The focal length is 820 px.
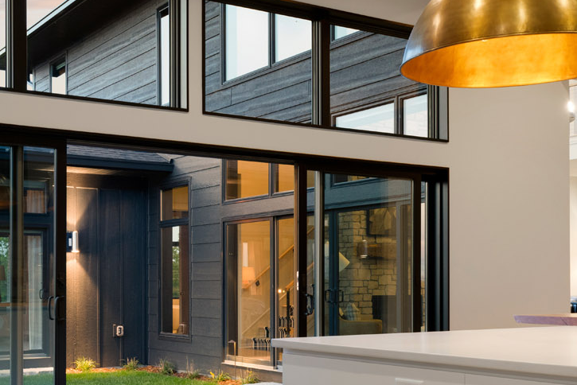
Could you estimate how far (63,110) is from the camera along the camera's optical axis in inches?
183

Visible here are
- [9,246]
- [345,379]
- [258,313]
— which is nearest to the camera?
[345,379]

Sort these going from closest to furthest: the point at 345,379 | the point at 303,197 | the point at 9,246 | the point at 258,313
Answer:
the point at 345,379
the point at 9,246
the point at 303,197
the point at 258,313

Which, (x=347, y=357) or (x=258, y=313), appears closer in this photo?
(x=347, y=357)

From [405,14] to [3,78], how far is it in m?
3.14

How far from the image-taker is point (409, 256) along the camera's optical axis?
6.27 meters

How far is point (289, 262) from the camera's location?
9464mm

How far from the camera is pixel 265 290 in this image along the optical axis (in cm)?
976

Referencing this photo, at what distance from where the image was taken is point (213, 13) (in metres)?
6.02

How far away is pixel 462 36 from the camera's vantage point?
2.17 m

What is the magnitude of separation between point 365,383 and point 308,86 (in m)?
3.74

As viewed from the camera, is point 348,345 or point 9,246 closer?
point 348,345

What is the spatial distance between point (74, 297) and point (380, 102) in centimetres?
544

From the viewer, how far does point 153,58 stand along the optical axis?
561cm

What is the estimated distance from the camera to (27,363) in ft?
14.5

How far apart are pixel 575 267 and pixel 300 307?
32.4 feet

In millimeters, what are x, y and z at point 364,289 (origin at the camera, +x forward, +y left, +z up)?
(6025, -556, -720)

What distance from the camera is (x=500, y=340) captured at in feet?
9.30

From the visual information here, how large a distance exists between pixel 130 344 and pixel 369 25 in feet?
19.2

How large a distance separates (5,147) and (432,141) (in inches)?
129

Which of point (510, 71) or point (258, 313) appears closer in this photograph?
point (510, 71)

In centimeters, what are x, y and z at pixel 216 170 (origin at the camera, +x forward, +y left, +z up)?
(979, 87, 25)

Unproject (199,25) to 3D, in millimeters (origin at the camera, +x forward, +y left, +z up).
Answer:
(5275, 572, 1045)
